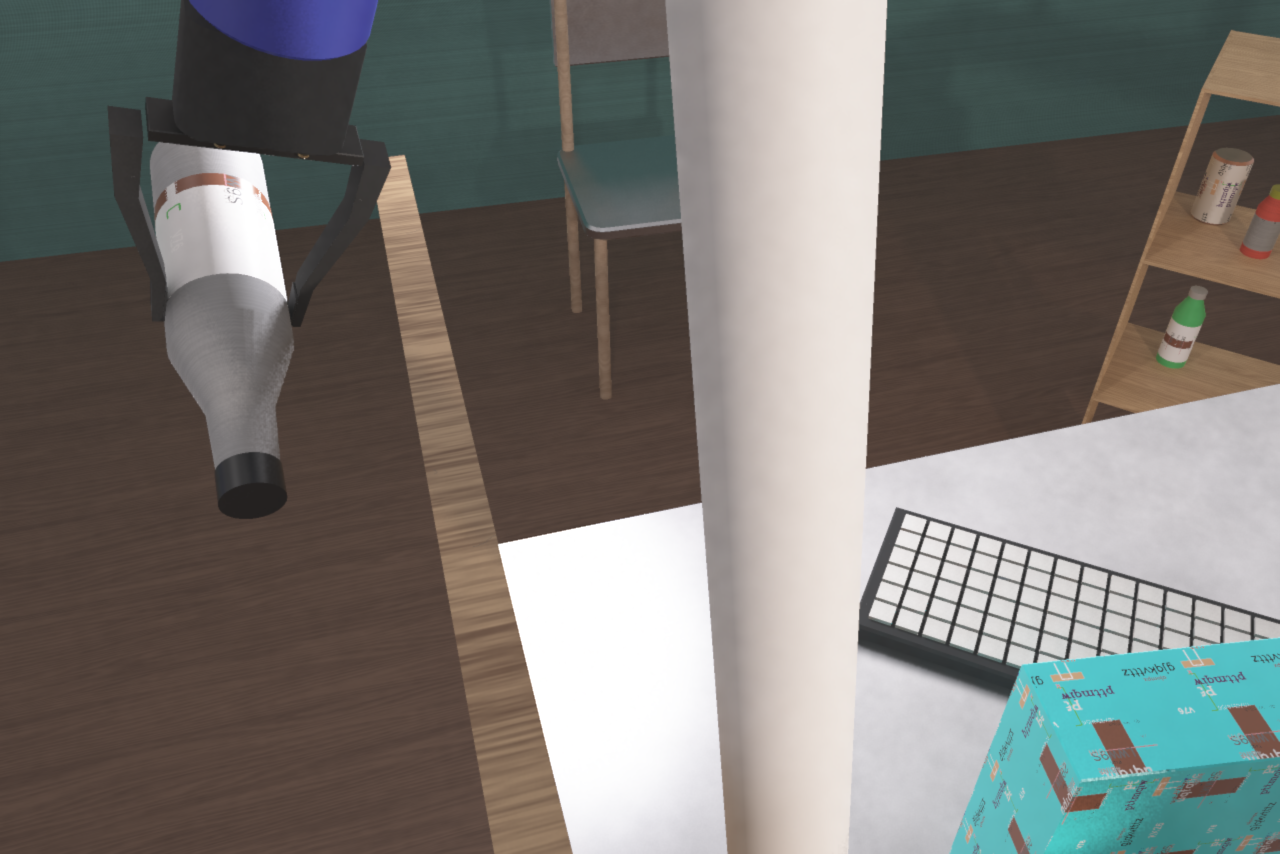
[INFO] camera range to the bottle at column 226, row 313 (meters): 0.5
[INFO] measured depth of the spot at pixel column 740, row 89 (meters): 0.2
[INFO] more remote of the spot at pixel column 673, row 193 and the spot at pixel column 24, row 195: spot at pixel column 24, row 195
